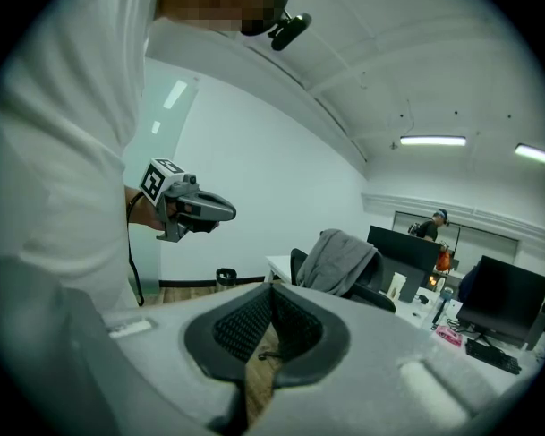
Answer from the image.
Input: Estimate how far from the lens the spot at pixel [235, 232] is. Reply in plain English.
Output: Around 5 ft.
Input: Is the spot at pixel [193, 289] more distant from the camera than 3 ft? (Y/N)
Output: Y
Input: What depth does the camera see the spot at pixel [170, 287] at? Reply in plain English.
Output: Close to 4 ft.
